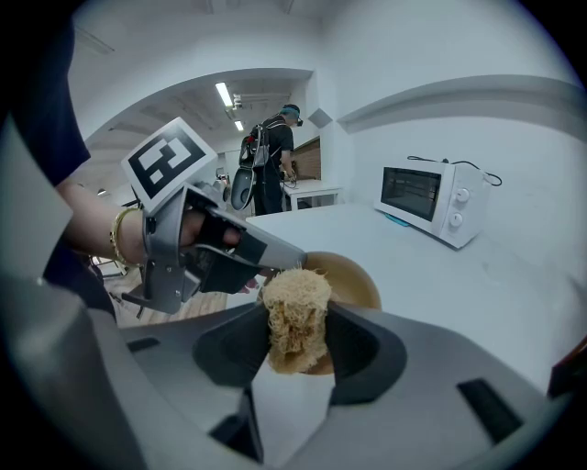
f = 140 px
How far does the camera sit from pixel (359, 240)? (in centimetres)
41.3
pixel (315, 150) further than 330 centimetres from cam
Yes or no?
no
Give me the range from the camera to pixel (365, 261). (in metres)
0.321
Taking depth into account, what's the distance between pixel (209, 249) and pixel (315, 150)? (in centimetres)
256.2
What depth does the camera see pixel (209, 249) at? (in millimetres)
111
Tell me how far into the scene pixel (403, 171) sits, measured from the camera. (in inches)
16.9
